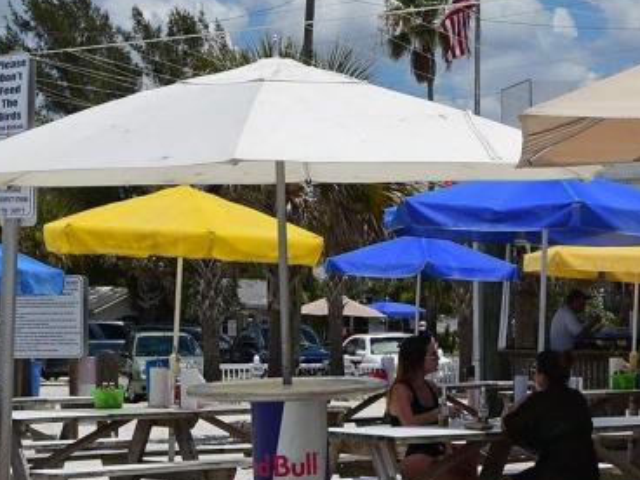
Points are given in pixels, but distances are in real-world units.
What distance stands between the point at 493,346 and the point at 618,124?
52.4 feet

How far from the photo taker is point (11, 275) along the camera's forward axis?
30.3 ft

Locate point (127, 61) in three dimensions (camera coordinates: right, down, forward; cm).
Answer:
(-397, -370, 4185)

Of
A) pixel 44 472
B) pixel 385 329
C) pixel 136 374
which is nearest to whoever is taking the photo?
pixel 44 472

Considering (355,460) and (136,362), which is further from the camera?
(136,362)

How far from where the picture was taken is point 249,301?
103 ft

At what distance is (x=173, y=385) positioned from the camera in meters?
12.3

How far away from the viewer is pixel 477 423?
33.3ft

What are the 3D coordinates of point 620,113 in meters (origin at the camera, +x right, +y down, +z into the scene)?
(0.86, -0.36, 5.71)

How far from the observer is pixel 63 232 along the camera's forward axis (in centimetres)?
1374

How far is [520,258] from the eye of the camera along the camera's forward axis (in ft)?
73.6

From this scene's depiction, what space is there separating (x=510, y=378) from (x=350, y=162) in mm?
11038

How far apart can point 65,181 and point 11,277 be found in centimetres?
167

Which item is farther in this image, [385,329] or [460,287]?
[385,329]

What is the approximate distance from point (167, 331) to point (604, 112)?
31.1 meters

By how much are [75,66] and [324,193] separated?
1440cm

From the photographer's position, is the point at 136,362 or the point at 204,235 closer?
the point at 204,235

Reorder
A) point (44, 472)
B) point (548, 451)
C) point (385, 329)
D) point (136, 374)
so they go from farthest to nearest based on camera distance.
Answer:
point (385, 329)
point (136, 374)
point (44, 472)
point (548, 451)

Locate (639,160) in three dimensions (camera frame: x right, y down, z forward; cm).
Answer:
(117, -29, 726)

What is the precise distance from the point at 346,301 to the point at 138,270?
304 inches

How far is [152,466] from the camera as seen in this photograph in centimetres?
1157

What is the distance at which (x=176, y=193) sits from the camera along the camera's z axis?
1390cm

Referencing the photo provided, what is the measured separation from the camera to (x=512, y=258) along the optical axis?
2270 cm
